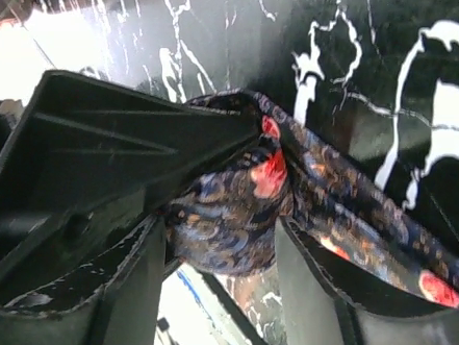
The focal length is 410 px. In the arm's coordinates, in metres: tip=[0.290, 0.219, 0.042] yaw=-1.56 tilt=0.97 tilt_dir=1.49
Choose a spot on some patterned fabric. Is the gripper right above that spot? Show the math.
Patterned fabric: at (296, 177)
Going straight down, the gripper lands at: (292, 181)
Error right in the image ≈ 0.005 m
Error up in the image ≈ 0.008 m
Image right, in the arm's axes = (cos(yaw), sin(yaw)) = (cos(-1.56), sin(-1.56)) = (0.011, -1.000)
Image up, in the arm's axes = (-sin(yaw), cos(yaw)) = (1.000, 0.011)
Move = error right × image right + error up × image up = 0.005 × (0.011, -1.000) + 0.008 × (1.000, 0.011) = (0.008, -0.005) m
Target = tip + move = (0.290, 0.219) + (0.008, -0.005) = (0.298, 0.214) m
Length of the move = √(0.008² + (-0.005)²) = 0.009 m
Lined up (within 0.02 m)? 0.009 < 0.02, so yes
